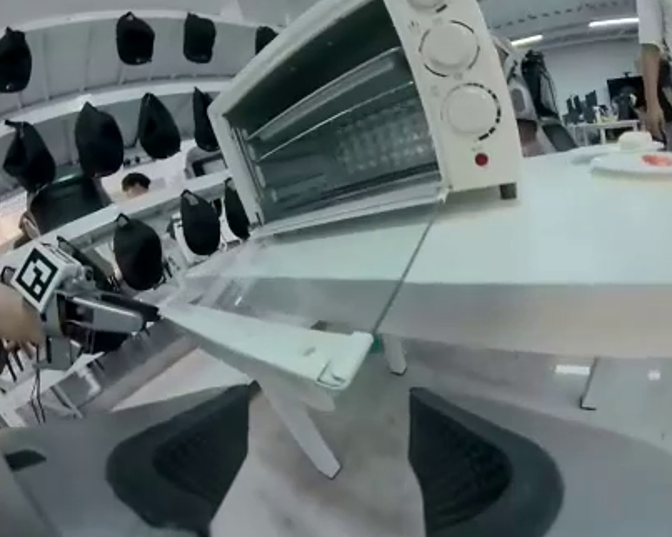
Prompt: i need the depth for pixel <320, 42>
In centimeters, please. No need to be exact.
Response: Roughly 23 centimeters.

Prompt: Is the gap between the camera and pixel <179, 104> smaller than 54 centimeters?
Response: No.

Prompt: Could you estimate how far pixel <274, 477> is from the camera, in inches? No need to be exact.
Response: Roughly 30 inches.

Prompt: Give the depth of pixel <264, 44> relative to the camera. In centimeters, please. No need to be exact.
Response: Roughly 102 centimeters.

